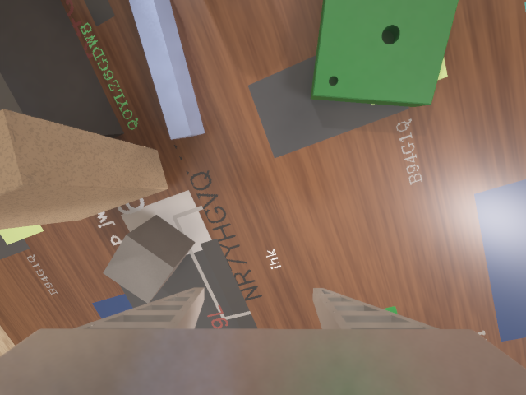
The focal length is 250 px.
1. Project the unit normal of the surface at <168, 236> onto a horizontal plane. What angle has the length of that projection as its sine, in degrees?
90 degrees.
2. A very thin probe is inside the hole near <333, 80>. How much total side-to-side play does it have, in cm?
0.5 cm.
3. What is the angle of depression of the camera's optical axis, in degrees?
72 degrees.
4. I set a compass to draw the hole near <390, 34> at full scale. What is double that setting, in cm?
0.9 cm.
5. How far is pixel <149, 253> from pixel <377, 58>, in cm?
17.5 cm.
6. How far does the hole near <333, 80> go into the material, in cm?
0.5 cm.
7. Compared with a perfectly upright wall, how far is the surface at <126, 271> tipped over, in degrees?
90 degrees.
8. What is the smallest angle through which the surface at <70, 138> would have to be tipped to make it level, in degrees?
90 degrees.
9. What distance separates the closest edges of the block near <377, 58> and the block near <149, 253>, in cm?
13.5 cm.
